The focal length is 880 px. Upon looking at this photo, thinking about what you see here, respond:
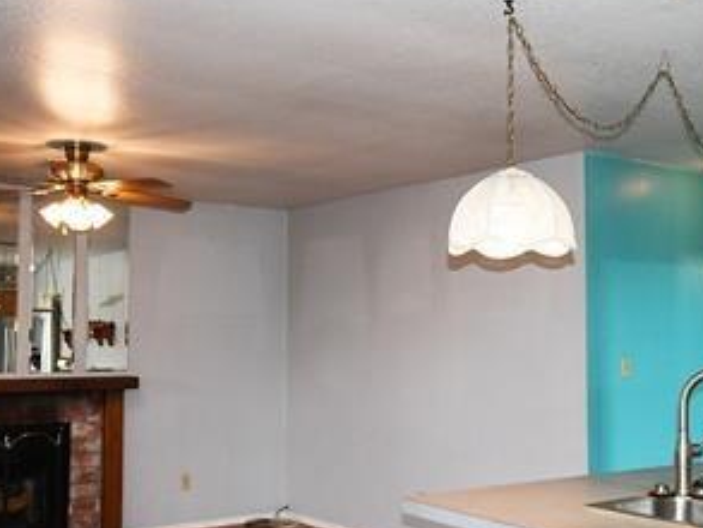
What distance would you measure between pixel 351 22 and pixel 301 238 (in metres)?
4.14

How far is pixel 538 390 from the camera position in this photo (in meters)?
4.89

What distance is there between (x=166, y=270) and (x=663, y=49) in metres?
4.29

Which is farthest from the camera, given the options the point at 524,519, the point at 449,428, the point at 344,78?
the point at 449,428

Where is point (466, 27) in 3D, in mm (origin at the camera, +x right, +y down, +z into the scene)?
(377, -769, 2883)

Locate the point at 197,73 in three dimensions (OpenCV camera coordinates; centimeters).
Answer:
(-58, -72, 341)

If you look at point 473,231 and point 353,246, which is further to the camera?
point 353,246

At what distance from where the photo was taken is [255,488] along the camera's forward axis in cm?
679

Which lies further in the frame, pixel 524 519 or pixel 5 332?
pixel 5 332

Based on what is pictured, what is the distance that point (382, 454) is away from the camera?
6.00m

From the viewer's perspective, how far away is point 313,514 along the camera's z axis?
21.6ft

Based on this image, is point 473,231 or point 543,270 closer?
point 473,231

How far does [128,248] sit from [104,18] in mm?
3674

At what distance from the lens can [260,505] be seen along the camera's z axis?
6.80m

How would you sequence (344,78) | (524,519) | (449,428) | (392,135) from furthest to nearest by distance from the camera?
(449,428) > (392,135) > (344,78) > (524,519)

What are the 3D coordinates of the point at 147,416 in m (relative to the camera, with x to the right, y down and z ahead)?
(-1.45, 1.09, 6.37)

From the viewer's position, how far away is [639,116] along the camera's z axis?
3990 mm

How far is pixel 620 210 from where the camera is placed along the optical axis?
4.83m

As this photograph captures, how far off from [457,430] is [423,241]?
4.10 feet

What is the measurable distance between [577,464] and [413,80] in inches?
91.3

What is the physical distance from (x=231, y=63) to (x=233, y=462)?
162 inches

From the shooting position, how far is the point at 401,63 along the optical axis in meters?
3.27

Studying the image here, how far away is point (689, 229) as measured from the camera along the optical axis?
518cm
